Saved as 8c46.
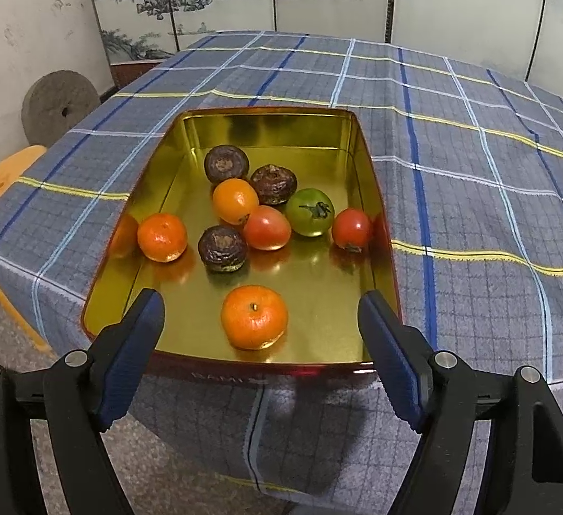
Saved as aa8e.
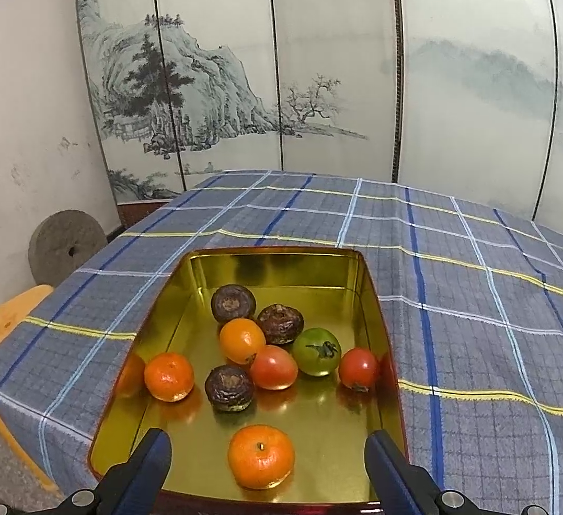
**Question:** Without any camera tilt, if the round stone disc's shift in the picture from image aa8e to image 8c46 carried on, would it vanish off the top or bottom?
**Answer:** top

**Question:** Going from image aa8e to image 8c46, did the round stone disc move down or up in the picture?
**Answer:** up

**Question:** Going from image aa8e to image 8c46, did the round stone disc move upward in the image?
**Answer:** yes

